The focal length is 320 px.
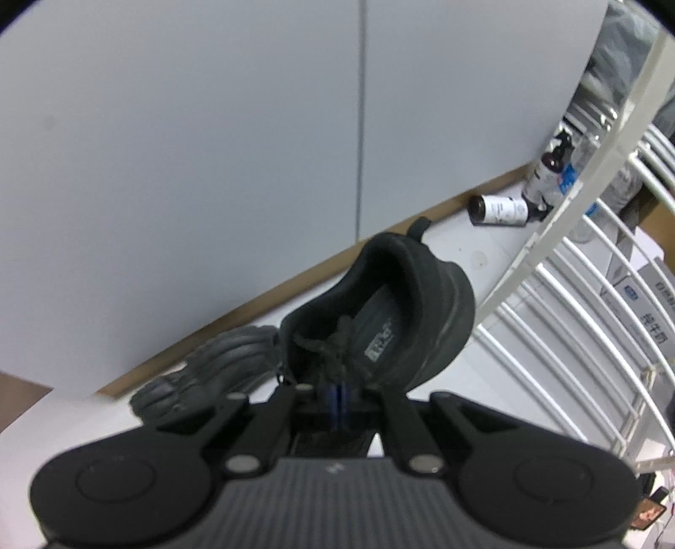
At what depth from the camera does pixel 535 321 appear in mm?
487

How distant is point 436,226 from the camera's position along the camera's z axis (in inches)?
21.95

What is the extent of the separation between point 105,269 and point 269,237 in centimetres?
17.9

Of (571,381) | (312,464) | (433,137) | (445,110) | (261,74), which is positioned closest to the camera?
(312,464)

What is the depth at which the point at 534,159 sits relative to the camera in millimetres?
505

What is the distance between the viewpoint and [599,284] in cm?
49.2

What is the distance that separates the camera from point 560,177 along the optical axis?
1.504ft

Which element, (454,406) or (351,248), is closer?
(454,406)

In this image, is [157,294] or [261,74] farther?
[157,294]

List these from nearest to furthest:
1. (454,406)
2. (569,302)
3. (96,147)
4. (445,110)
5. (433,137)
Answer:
(454,406) → (96,147) → (445,110) → (433,137) → (569,302)

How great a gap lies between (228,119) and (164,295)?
21.1cm

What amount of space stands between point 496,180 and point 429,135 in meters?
0.294

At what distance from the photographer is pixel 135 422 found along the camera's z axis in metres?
0.421

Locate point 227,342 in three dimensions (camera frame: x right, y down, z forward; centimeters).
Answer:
(-13.6, 5.8, 37.2)

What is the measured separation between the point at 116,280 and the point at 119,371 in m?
0.217

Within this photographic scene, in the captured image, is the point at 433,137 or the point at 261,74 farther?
the point at 433,137

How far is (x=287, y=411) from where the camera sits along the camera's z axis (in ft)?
0.286

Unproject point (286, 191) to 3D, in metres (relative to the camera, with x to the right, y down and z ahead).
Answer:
(-0.048, -0.102, 0.288)

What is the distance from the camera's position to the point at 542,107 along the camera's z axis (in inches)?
14.14

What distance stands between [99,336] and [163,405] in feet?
0.421

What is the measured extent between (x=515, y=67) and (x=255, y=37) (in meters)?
0.324

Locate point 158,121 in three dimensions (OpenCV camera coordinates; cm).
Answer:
(-11.5, -11.4, 15.6)

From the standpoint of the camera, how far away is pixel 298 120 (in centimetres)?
22.1
